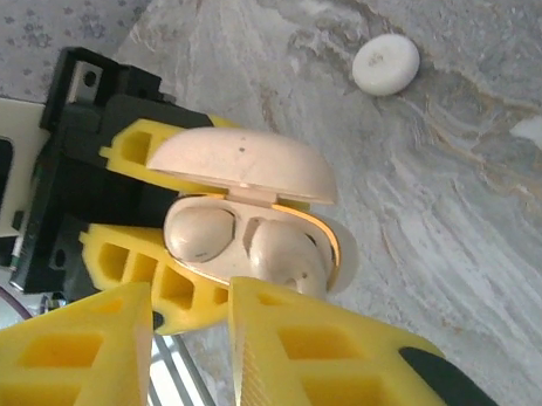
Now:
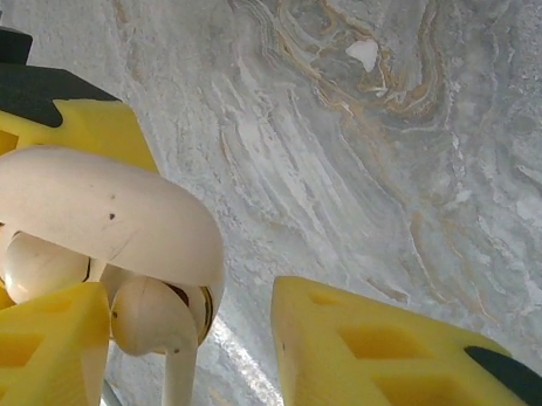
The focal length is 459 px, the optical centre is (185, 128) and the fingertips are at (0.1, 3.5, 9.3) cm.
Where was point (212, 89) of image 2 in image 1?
[368, 188]
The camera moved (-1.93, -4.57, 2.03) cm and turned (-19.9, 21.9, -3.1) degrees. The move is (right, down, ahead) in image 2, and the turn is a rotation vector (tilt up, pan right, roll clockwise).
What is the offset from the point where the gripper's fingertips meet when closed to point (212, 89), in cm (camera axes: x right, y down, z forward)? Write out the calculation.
Match in image 1: (368, 188)
Lens distortion: small
With the camera's turn undone = (368, 188) rotated by (19.9, -21.9, 3.1) degrees = (184, 31)
Disparity in y = 31 - 89 = -58 px
Pixels from centre = 31 - 128 = -97 px
Depth = (focal length * move down - pixels from centre * move ahead) / disparity = (459 * (-4.57) - (-97) * 2.03) / (-58) = (-2097.63 - (-196.91)) / (-58) = -1900.72 / (-58) = 32.8 cm
Right of the camera = (x - centre x) * depth / focal length = (212 - 185) * 32.8 / 459 = 1.9 cm
Down from the camera = (y - centre y) * depth / focal length = (89 - 128) * 32.8 / 459 = -2.8 cm
From the fingertips = (right, down, depth) - fingertips = (1.9, -2.8, 32.8) - (0.1, 3.5, 9.3) = (1.8, -6.3, 23.5) cm
Between the fingers? no
